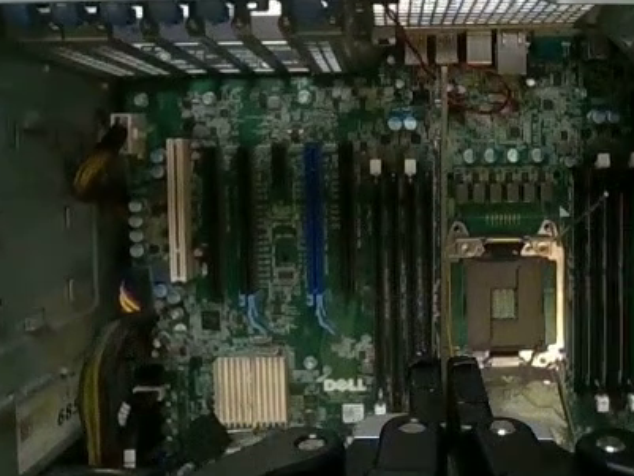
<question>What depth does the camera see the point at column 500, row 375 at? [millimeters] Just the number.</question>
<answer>378</answer>
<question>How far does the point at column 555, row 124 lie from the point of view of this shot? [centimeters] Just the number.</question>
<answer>36.5</answer>
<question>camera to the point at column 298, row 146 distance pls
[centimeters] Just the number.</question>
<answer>38.4</answer>
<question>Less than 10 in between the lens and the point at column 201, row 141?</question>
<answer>No.</answer>
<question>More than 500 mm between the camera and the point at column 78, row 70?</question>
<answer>No.</answer>
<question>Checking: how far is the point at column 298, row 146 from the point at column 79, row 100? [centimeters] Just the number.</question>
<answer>12.4</answer>
